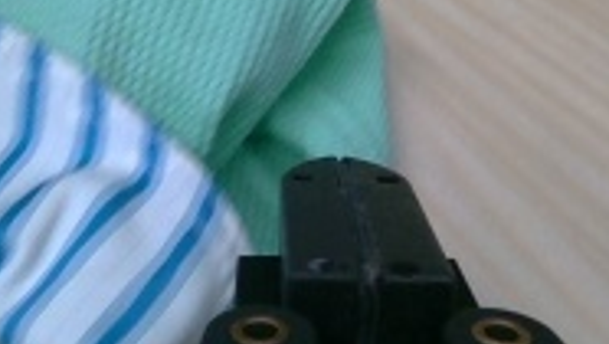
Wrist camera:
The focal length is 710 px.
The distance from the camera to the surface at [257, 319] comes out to 72 millimeters.
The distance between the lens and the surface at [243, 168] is 138 millimeters.
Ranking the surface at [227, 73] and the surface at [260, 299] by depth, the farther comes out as the surface at [227, 73].
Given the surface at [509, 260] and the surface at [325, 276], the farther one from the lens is the surface at [509, 260].
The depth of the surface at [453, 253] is 152 millimeters.
